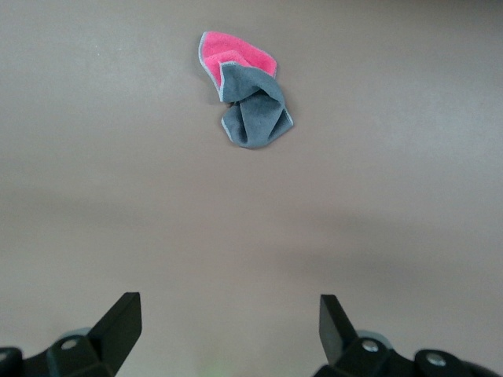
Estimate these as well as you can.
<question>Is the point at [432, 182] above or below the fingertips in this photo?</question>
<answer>In the photo, the point at [432, 182] is above the fingertips.</answer>
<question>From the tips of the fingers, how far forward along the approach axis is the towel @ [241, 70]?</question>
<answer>The towel @ [241, 70]: 32 cm.</answer>
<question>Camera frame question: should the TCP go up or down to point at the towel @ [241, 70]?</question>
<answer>That's a move up.</answer>
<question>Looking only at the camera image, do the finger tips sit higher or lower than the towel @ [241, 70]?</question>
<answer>The finger tips are lower in the camera image.</answer>
